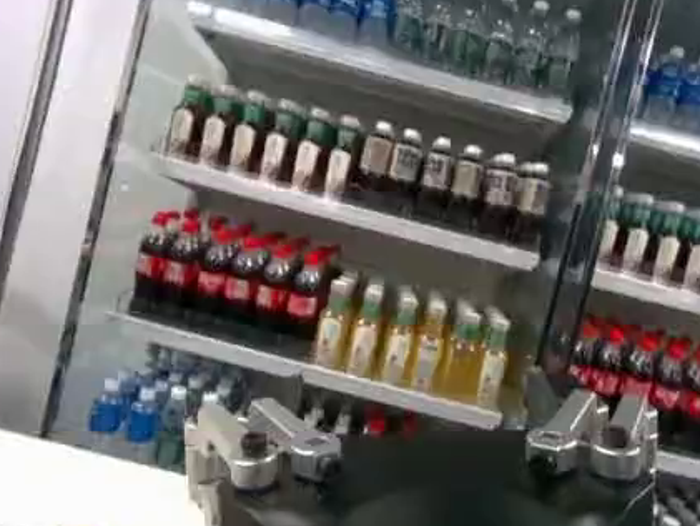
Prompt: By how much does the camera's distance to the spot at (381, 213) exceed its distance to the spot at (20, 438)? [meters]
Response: 0.74 meters.

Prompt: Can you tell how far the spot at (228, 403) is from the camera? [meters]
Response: 1.29 meters.

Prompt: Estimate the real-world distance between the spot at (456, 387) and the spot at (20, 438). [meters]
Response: 0.90 meters.

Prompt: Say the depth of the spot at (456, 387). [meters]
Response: 1.22 meters.

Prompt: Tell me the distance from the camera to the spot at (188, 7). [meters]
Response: 1.25 meters.

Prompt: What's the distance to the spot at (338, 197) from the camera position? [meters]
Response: 1.25 meters.

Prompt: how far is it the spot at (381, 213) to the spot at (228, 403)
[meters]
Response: 0.56 meters.

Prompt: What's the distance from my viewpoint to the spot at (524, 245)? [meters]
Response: 1.22 meters.

